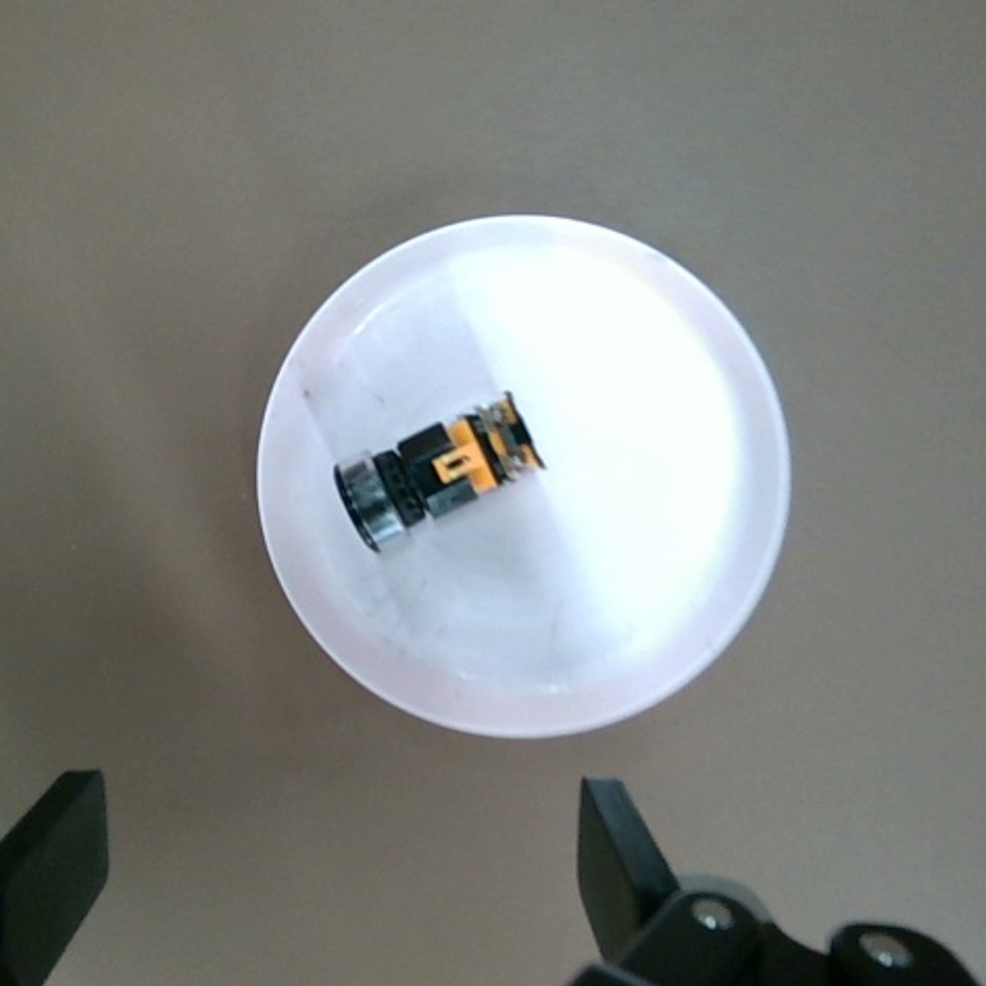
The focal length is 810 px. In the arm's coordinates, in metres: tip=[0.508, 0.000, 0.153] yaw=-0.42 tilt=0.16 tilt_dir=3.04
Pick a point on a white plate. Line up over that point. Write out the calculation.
White plate: pixel (549, 609)
Going straight down, the gripper lands at: (428, 595)
Error right in the picture ≈ 0.045 m
Error up in the picture ≈ -0.004 m
Picture right, in the arm's axes = (cos(yaw), sin(yaw)) = (cos(-0.42), sin(-0.42)) = (0.913, -0.408)
Picture up, in the arm's axes = (-sin(yaw), cos(yaw)) = (0.408, 0.913)
Move = error right × picture right + error up × picture up = 0.045 × (0.913, -0.408) + (-0.004) × (0.408, 0.913) = (0.039, -0.022) m
Target = tip + move = (0.508, 0.000) + (0.039, -0.022) = (0.547, -0.022) m
Distance to move = √(0.039² + (-0.022)²) = 0.045 m
Lined up already (within 0.02 m)? 0.045 ≥ 0.02, so no
